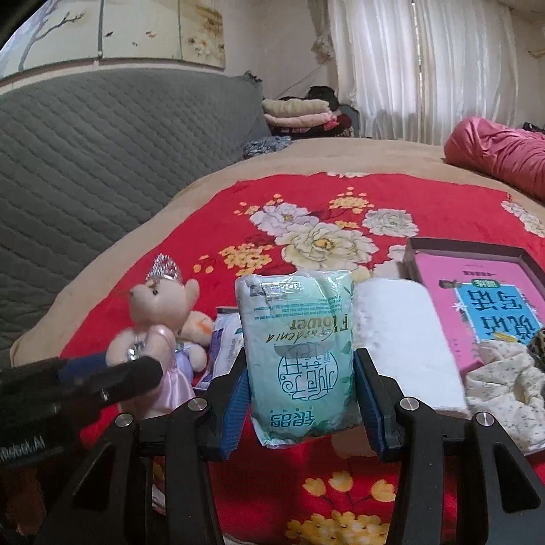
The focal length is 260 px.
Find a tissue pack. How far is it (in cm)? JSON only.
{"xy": [302, 356], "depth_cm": 10.1}
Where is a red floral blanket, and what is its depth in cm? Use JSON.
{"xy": [269, 201], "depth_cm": 58.7}
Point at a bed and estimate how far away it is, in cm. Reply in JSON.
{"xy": [114, 268], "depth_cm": 41.9}
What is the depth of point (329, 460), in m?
0.161
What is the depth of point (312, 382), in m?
0.100
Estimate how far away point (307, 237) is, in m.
0.440
